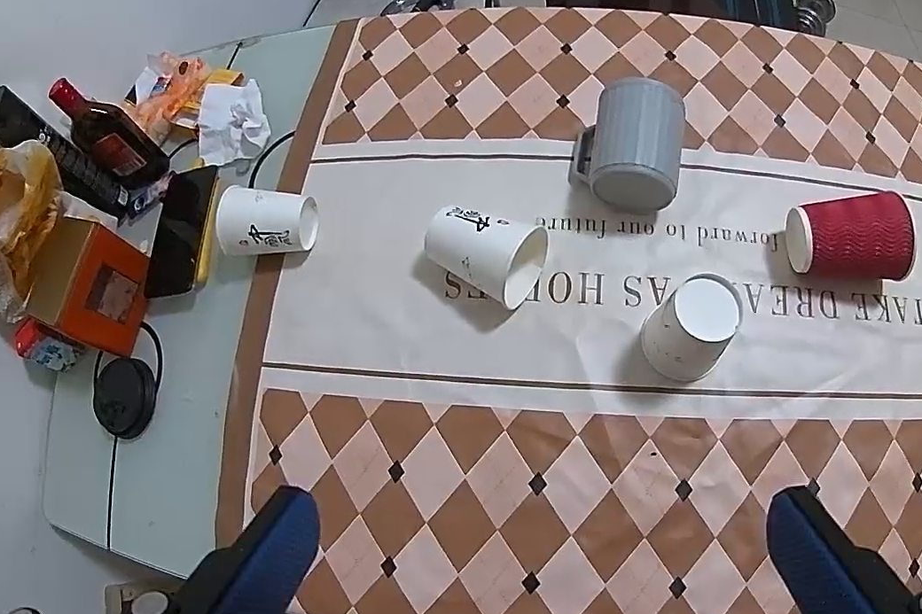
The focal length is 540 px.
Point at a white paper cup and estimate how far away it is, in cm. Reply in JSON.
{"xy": [691, 328], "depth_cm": 37.6}
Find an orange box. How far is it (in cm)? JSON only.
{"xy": [88, 283], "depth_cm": 40.2}
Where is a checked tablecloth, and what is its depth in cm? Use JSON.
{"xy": [535, 483], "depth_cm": 43.3}
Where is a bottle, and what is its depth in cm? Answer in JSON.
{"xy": [105, 133], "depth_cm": 44.4}
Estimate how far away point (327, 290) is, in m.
0.491
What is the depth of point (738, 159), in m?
0.515
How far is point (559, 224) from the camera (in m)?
0.499
